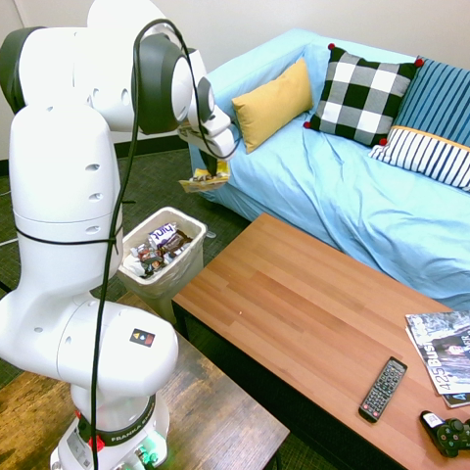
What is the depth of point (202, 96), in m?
0.78
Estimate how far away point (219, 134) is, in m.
0.91
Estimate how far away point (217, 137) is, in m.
0.90
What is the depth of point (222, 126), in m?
0.90
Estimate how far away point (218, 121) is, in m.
0.90
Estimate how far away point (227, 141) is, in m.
0.92
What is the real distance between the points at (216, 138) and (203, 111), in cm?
11.9
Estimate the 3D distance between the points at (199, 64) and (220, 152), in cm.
20.2
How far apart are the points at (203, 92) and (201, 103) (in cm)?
2.3
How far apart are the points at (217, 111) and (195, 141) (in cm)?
11.9
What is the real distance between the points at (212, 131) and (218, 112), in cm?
6.3
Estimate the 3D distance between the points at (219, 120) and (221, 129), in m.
0.02
